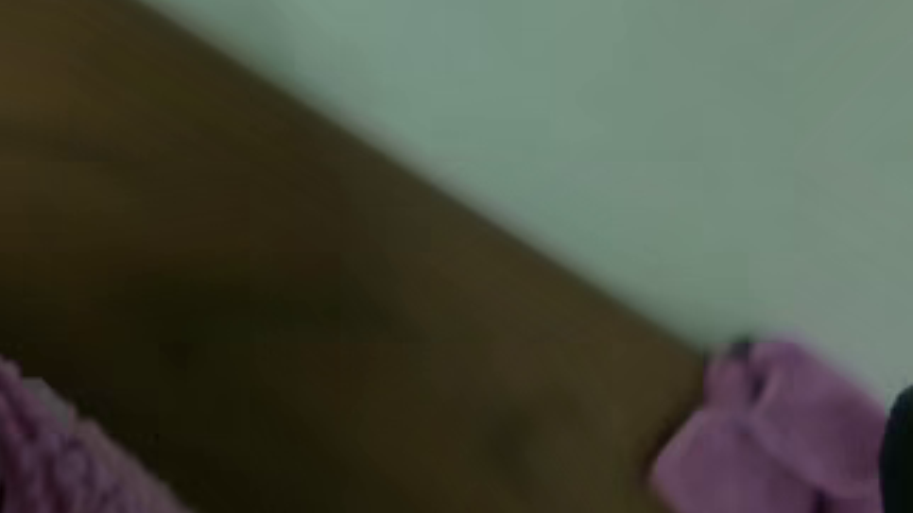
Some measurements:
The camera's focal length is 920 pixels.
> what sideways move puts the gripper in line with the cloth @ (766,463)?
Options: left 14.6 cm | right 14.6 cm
right 14.6 cm
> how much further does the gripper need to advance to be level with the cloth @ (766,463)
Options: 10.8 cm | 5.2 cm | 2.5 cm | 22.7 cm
22.7 cm
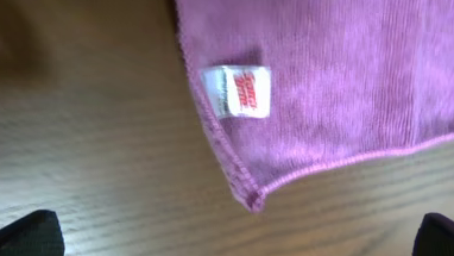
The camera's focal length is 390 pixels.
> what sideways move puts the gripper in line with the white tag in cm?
Right 0.2 cm
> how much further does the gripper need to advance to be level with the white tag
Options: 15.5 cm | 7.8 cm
7.8 cm
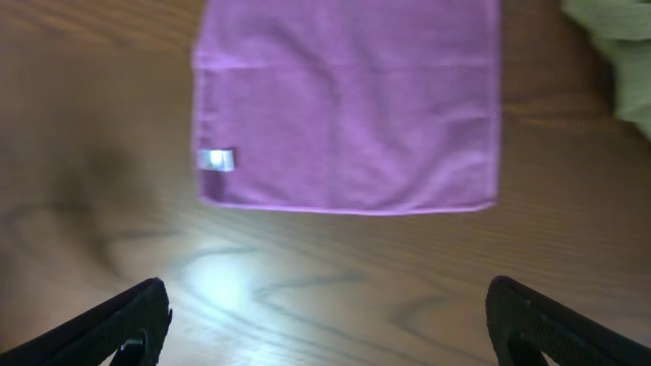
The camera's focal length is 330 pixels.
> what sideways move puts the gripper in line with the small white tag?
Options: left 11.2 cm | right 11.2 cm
left 11.2 cm
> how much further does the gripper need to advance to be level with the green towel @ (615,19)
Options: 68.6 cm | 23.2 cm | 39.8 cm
23.2 cm
